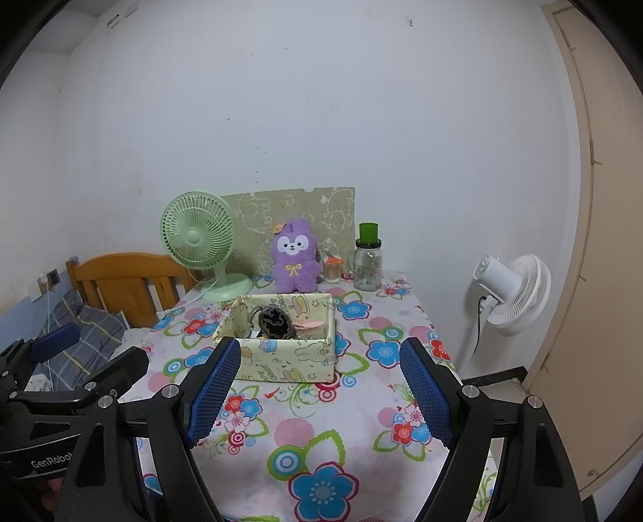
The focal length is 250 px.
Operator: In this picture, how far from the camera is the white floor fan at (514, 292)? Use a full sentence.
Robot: From the viewpoint of this photo, the white floor fan at (514, 292) is 604 millimeters away.
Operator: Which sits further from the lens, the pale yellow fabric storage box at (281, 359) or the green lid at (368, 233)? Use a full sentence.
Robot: Checking the green lid at (368, 233) against the pale yellow fabric storage box at (281, 359), the farther from the camera turns out to be the green lid.
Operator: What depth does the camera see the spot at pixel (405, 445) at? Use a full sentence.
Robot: Measured from the camera, the spot at pixel (405, 445) is 269 millimeters away.
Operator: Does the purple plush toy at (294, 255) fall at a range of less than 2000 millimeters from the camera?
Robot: yes
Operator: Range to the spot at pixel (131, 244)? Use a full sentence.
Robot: The estimated depth of the spot at pixel (131, 244) from the camera is 816 millimeters.
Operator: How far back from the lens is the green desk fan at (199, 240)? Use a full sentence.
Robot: The camera depth at the green desk fan at (199, 240) is 567 millimeters.
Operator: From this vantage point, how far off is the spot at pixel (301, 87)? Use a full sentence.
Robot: Relative to the camera, the spot at pixel (301, 87) sits at a depth of 596 millimeters.
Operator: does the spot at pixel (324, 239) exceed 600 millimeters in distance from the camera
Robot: yes
